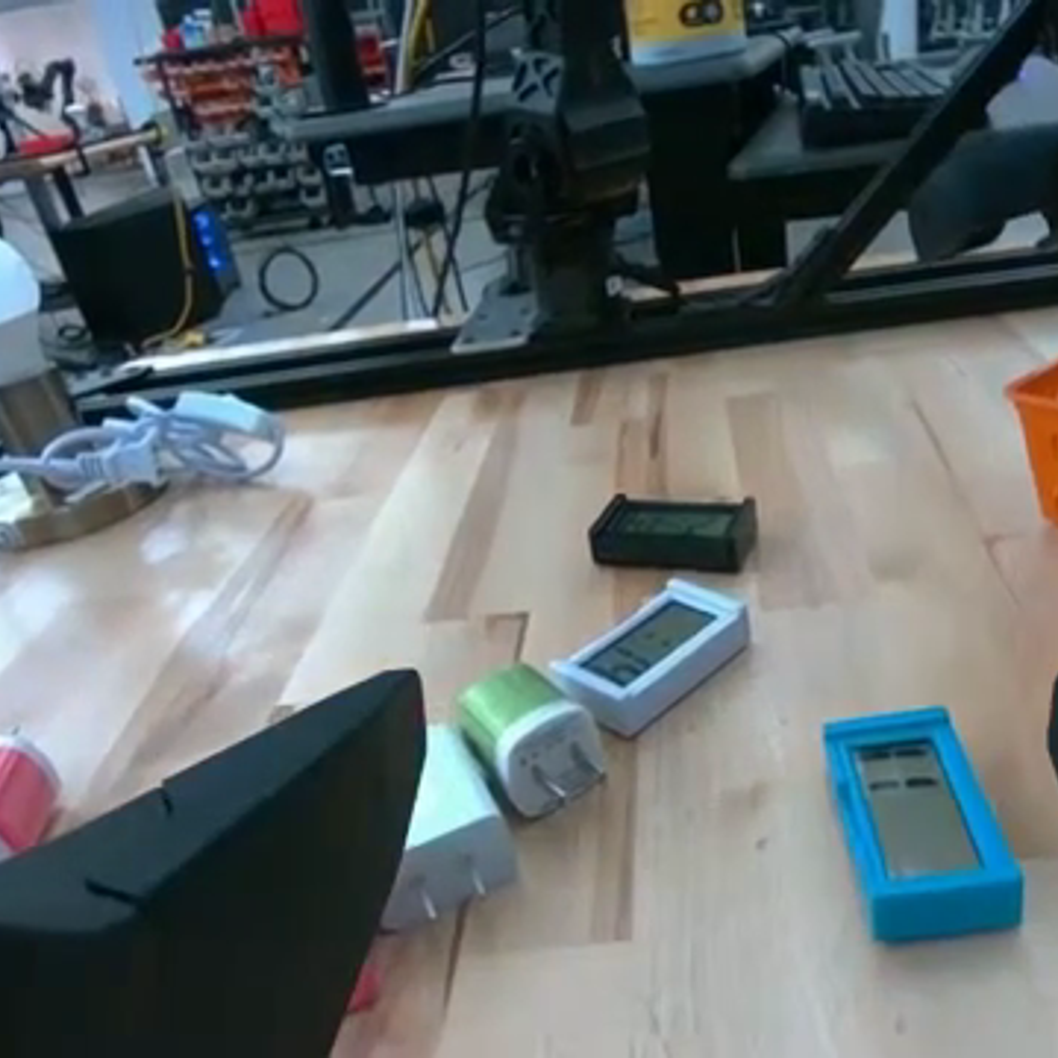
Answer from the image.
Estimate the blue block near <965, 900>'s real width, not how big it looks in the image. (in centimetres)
4 centimetres
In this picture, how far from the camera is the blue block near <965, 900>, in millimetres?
213 millimetres
